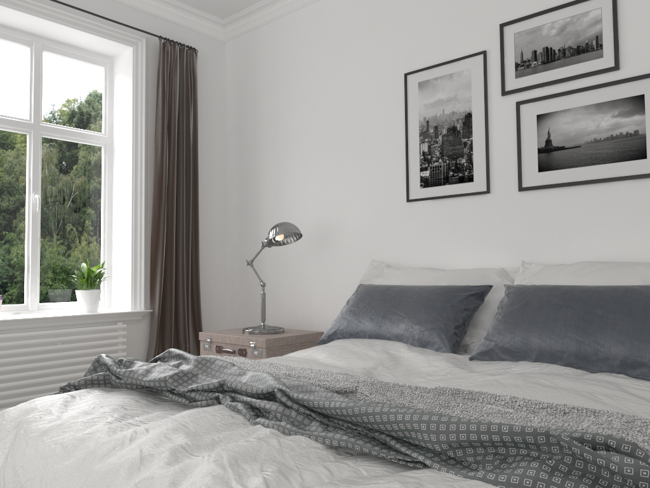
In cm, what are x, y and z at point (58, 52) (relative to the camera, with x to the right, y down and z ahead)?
(-192, -138, 405)

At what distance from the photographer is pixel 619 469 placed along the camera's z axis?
0.95 meters

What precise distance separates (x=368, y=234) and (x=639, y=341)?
1.92 meters

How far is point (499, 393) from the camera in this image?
1708mm

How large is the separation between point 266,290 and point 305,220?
67 cm

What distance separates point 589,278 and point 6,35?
3886 mm

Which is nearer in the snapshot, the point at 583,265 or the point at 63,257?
the point at 583,265

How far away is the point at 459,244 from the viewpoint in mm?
3252

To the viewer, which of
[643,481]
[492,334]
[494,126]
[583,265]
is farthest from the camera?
[494,126]

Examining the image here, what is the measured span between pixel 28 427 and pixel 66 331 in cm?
204

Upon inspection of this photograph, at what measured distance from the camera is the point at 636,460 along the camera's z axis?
956 mm

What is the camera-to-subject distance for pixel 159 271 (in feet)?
13.4

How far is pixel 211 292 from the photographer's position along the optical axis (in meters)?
4.55

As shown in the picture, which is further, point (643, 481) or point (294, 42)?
point (294, 42)

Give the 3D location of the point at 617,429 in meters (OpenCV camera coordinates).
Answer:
(0.67, 0.43, 1.30)

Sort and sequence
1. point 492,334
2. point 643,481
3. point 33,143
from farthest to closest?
point 33,143
point 492,334
point 643,481

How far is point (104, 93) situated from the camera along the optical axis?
4.30 metres

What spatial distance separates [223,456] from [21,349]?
2.65m

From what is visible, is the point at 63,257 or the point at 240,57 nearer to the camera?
the point at 63,257

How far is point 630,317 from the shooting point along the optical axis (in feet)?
6.90

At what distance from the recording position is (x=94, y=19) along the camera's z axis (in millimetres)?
3900

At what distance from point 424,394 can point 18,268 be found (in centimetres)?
323

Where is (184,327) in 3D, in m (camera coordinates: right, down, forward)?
(-1.04, 0.62, 4.18)
